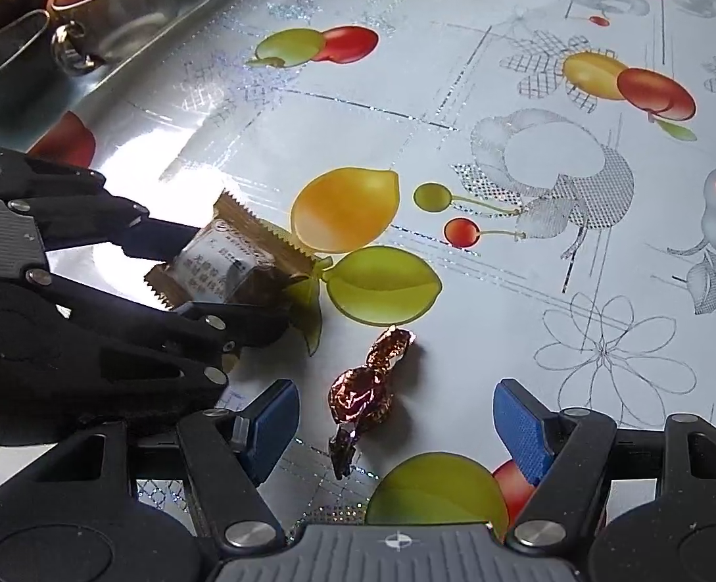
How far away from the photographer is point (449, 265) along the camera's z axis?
0.22 m

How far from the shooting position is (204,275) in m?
0.20

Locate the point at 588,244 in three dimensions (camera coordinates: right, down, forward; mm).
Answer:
(112, -22, 221)

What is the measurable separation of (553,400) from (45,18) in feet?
1.66

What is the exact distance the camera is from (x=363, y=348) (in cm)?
20.8

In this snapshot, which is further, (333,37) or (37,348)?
(333,37)

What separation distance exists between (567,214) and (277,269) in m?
0.14

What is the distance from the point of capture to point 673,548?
0.148 feet

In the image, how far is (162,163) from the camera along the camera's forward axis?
28.0cm

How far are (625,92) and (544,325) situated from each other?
19.4 cm

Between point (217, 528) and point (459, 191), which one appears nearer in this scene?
point (217, 528)

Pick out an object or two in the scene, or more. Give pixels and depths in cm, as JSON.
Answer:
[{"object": "twist-wrapped candy", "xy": [368, 388], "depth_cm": 18.4}]

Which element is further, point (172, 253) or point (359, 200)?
point (359, 200)

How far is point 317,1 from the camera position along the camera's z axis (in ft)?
1.21

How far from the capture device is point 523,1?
1.128ft

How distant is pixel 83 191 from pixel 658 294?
0.26 metres

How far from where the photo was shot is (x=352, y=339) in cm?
21.0

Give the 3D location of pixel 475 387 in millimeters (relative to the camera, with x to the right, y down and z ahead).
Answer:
(47, 39, 193)
